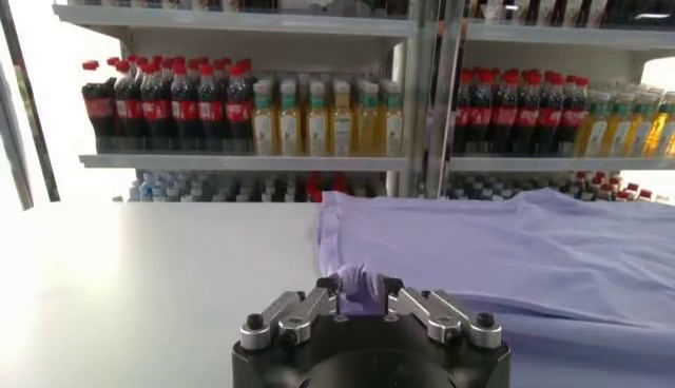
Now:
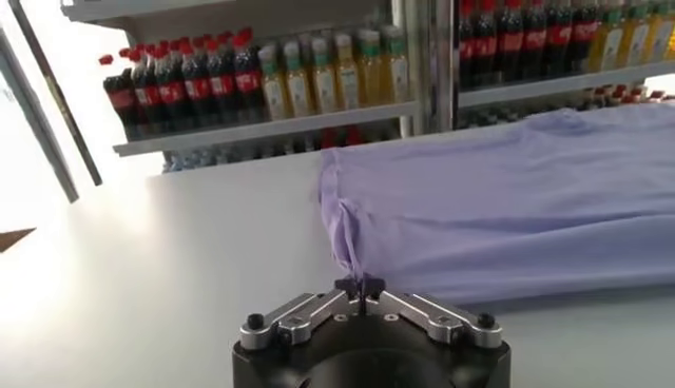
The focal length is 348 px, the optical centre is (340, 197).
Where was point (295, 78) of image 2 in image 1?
[288, 116]
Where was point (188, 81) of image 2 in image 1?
[175, 101]
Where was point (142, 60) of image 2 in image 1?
[131, 72]
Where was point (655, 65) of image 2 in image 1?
[634, 160]
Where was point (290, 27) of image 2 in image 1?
[289, 65]
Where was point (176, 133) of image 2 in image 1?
[153, 152]
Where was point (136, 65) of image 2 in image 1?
[122, 76]
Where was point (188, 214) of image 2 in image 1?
[136, 261]
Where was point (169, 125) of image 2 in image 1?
[146, 143]
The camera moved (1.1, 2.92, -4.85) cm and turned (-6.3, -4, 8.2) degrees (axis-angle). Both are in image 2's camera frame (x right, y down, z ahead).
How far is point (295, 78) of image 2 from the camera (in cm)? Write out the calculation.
Match in image 1: (288, 116)
Lens distortion: small
Corrected for the turn = (288, 116) rotated by (6.3, 4, -8.2) degrees = (297, 82)
Disparity in y = 82 − 78 = 4 px, too small to triangulate
Estimated depth ≈ 97.5 cm
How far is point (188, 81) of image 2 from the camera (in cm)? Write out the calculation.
Match in image 1: (175, 101)
Lens distortion: small
Corrected for the turn = (175, 101) rotated by (6.3, 4, -8.2) degrees = (184, 86)
Disparity in y = 86 − 81 = 5 px, too small to triangulate
Estimated depth ≈ 95.4 cm
